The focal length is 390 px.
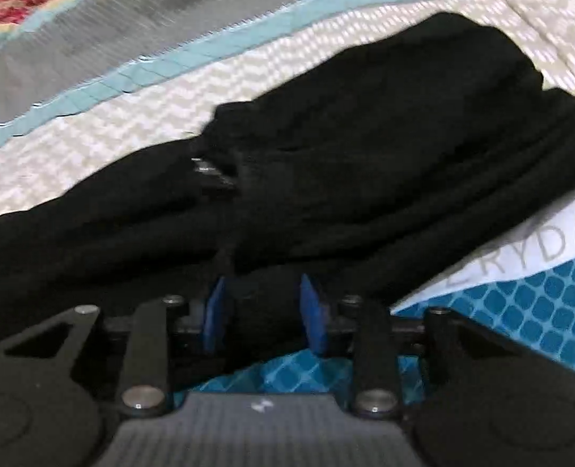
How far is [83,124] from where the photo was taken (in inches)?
17.96

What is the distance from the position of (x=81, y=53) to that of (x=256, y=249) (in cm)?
66.7

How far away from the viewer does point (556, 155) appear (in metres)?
0.17

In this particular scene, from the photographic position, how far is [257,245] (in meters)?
0.17

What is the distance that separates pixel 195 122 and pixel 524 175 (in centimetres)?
29.6

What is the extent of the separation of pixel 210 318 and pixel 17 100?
2.505 ft

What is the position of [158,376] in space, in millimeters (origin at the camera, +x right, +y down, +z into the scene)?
(-22, 25, 66)

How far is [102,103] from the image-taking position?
0.48m

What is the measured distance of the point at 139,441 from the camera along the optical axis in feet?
0.16

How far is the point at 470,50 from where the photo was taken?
0.737 feet

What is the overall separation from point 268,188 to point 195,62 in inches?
14.04

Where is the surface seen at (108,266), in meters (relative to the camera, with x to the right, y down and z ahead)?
(-0.099, 0.020, 0.210)

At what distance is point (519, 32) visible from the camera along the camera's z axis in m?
0.30

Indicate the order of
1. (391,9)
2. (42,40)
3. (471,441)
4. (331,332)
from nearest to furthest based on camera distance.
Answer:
(471,441)
(331,332)
(391,9)
(42,40)

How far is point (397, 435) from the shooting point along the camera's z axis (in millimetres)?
53

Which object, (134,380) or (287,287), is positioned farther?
(287,287)

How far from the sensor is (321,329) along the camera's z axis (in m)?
0.10

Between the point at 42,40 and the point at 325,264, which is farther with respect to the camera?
the point at 42,40

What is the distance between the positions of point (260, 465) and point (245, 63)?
16.92 inches

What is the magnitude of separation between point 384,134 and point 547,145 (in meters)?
0.09

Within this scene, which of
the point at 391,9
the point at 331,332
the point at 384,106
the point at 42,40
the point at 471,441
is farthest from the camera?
the point at 42,40

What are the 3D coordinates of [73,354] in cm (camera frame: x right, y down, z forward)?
(-4.1, 2.5, 6.9)

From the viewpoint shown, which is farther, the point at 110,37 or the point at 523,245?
the point at 110,37
